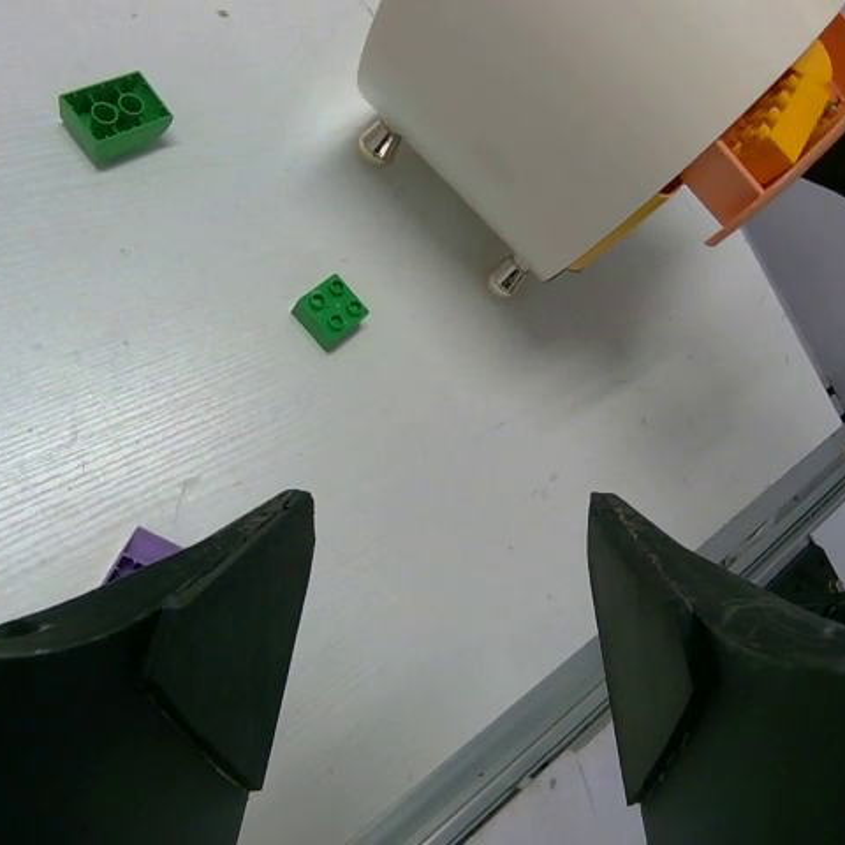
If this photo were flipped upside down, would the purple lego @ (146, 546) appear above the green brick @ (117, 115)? yes
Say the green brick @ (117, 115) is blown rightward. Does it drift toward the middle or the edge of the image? the middle
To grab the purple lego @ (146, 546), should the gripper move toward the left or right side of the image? left
